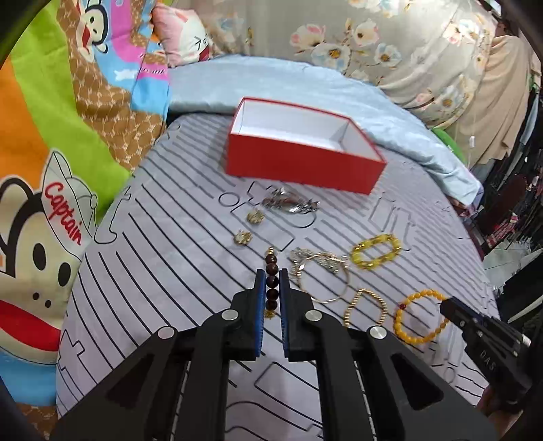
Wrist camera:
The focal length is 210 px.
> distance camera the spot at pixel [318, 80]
790 mm from the camera.
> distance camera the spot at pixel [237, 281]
189 mm from the camera.
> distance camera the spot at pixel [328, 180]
290 mm from the camera.
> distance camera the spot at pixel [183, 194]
242 mm from the camera.
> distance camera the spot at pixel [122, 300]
147 mm from the camera.
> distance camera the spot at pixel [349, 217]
271 mm from the camera.
